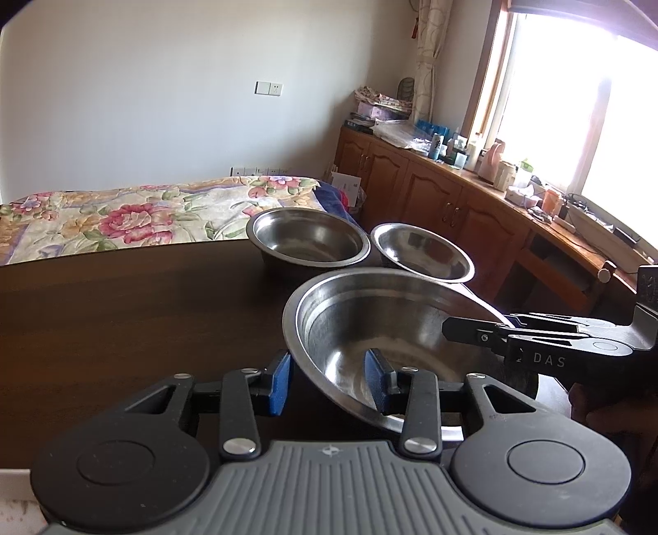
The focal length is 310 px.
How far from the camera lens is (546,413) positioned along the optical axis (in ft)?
0.208

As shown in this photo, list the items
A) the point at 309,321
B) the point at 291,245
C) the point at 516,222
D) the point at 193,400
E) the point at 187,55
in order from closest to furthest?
1. the point at 193,400
2. the point at 309,321
3. the point at 291,245
4. the point at 516,222
5. the point at 187,55

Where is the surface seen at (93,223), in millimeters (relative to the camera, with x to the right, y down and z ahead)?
(-784, -210, 760)

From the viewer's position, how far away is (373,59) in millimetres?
1728

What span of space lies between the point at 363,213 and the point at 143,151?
1.456 meters

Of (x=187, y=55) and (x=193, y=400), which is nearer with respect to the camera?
(x=193, y=400)

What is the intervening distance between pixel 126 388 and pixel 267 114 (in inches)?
77.20

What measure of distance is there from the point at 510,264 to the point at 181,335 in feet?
4.005

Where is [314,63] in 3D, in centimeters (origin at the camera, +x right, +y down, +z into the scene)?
(-12.5, -145.3, 161.0)

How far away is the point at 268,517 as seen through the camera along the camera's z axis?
4.1cm

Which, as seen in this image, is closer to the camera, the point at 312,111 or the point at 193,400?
the point at 193,400

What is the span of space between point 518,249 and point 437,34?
4.976 ft

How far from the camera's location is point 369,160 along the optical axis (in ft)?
5.882

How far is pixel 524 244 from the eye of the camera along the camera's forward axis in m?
1.036

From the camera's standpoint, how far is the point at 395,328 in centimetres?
24.6

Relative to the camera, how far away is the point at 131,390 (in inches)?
6.75

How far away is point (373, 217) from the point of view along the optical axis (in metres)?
1.842

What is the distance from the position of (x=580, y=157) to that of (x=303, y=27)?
1764mm

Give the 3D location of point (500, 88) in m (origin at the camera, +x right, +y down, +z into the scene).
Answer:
(0.995, -1.192, 1.352)

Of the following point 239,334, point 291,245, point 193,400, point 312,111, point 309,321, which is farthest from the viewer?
point 312,111

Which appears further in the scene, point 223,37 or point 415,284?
point 223,37

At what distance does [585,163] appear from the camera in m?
1.052

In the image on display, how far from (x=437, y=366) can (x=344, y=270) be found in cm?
10.5
